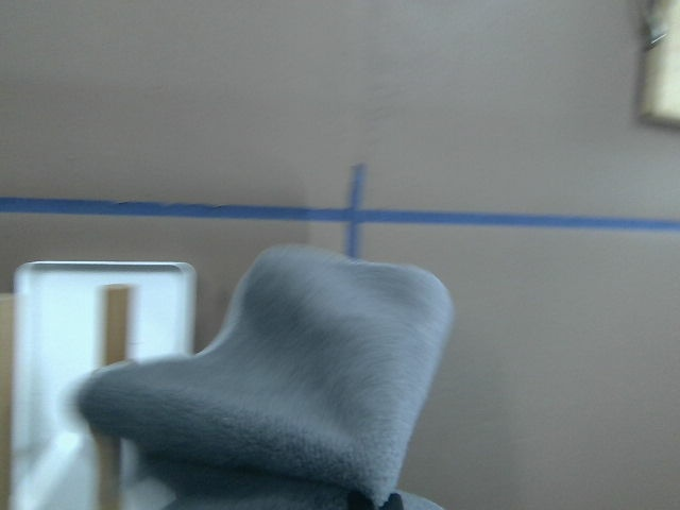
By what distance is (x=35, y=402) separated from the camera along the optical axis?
327 millimetres

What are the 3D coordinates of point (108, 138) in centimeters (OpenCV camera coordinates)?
(-15.4, -7.9, 32.8)

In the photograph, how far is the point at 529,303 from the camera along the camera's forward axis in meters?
0.415

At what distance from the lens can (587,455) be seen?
441 mm

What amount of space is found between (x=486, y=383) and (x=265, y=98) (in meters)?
0.285

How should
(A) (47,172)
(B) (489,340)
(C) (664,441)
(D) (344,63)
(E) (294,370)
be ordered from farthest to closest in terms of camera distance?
(C) (664,441) > (B) (489,340) > (D) (344,63) > (A) (47,172) > (E) (294,370)

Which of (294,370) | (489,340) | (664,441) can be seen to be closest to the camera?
(294,370)

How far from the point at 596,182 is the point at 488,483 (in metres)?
0.273

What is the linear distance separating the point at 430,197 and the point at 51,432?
1.040ft

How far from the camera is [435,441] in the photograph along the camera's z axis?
1.324 ft

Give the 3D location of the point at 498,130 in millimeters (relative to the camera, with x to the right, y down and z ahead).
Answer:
(127, -102, 395)

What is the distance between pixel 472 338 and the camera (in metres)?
0.404

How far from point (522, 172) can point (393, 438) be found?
0.308 metres

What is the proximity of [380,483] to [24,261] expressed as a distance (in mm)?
286

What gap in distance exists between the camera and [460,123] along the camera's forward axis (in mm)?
387

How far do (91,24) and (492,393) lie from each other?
403 millimetres

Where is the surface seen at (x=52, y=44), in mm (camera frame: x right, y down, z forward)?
(-185, -137, 316)

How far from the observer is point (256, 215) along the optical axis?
35.5 centimetres

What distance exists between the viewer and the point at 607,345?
438 millimetres

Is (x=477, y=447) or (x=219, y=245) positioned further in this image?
(x=477, y=447)

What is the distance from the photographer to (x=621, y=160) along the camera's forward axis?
0.425 metres

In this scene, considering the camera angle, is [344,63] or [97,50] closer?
[97,50]
